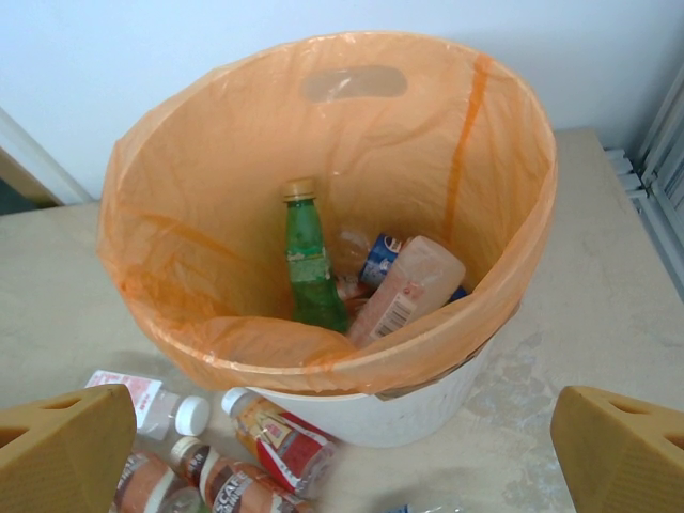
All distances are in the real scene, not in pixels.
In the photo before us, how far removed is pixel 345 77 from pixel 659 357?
412 mm

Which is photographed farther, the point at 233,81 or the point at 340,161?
the point at 340,161

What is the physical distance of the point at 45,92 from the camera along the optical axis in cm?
59.5

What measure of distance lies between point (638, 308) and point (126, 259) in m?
0.497

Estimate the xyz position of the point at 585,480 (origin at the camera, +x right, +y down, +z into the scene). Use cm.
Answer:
(4.8, 4.5, 8.2)

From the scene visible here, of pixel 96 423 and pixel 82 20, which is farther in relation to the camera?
pixel 82 20

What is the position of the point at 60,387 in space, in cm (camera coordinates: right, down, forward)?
(-36.3, 17.4, 54.3)

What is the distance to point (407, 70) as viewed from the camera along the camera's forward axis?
1.043 feet

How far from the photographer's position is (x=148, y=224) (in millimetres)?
280

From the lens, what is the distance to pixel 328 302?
0.405m

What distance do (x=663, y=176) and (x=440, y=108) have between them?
434mm

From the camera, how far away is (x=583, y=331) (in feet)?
1.479

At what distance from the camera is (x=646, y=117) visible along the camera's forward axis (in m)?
0.601

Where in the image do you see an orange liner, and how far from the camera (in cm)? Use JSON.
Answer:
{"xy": [321, 363], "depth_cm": 17.5}

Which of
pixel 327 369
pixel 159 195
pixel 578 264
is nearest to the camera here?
pixel 327 369

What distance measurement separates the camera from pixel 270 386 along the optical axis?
0.191 m

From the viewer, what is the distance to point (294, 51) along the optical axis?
0.323 m

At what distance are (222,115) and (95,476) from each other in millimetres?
298

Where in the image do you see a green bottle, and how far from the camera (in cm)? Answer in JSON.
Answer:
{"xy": [310, 267], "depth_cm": 38.4}
